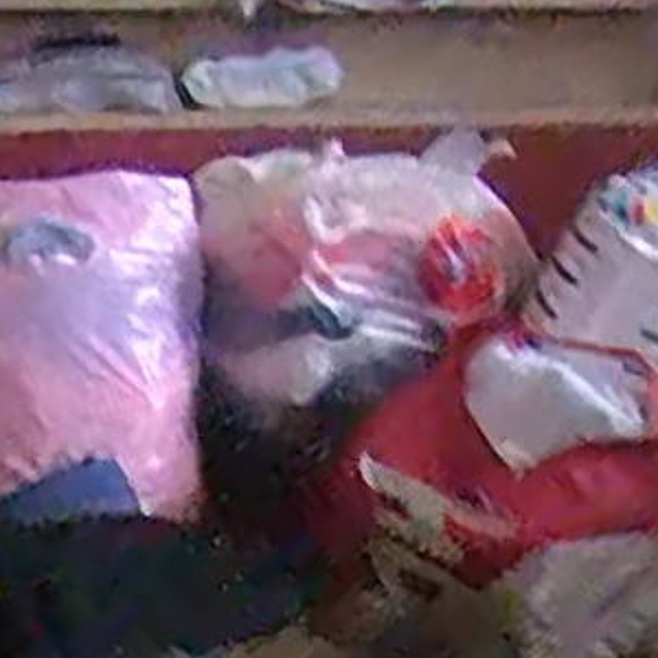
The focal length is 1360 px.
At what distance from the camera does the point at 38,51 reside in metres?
1.658

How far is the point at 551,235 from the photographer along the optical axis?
109.9 cm

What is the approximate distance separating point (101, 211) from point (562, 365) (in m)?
0.387

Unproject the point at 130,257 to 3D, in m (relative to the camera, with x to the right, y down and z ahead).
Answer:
(-0.160, -0.058, 1.101)

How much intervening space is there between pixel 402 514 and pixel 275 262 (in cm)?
23.7

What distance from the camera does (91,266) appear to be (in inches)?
43.24

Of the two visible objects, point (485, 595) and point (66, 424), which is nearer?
point (485, 595)

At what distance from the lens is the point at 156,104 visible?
1.646 meters

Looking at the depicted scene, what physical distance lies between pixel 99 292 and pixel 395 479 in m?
0.286

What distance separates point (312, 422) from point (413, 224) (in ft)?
0.599

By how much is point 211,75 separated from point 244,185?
0.683 meters

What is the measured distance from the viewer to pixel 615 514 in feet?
3.042

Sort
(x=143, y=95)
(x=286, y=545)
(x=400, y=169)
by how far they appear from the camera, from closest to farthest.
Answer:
(x=286, y=545) → (x=400, y=169) → (x=143, y=95)

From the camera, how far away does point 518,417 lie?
1.027 meters

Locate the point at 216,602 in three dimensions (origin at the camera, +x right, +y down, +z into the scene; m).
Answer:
(-0.085, 0.205, 1.014)

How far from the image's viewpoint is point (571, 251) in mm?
1077

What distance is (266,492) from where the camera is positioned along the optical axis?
1.052 m

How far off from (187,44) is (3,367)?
81.1cm

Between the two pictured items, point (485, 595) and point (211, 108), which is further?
point (211, 108)

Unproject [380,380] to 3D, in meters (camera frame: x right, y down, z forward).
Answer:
(0.041, 0.041, 1.079)

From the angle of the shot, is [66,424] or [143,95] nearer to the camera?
[66,424]

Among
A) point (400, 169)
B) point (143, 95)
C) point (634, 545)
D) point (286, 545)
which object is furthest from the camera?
point (143, 95)

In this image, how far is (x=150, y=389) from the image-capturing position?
3.535ft
